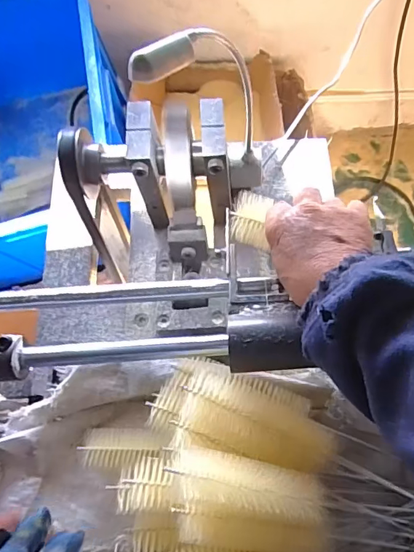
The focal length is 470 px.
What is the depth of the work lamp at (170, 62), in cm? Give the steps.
Endpoints: (136, 50), (260, 181)
Physical size ≈ 15.2 cm
Size in the image = √((260 − 136)² + (181 − 50)²) = 180 px
Depth = focal length × physical size ÷ size in the image = 470 × 15.2 ÷ 180 = 39.7 cm
